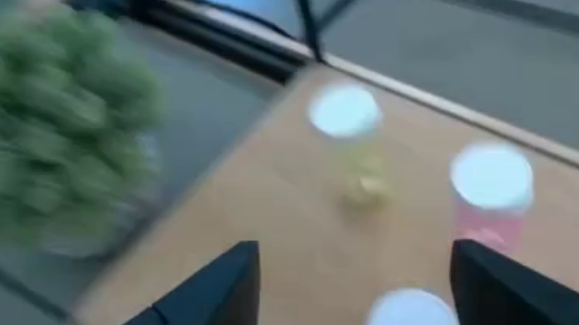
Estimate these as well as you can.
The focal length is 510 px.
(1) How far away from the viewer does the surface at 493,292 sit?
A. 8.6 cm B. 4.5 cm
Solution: A.
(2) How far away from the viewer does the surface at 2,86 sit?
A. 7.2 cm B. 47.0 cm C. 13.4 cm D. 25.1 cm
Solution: D.
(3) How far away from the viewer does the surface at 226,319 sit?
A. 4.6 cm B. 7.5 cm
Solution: B.
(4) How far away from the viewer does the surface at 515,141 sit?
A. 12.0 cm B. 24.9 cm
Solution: B.
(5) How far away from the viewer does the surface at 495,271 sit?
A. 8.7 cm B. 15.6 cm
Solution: A.
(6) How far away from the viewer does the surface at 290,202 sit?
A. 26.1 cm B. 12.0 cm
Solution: A.
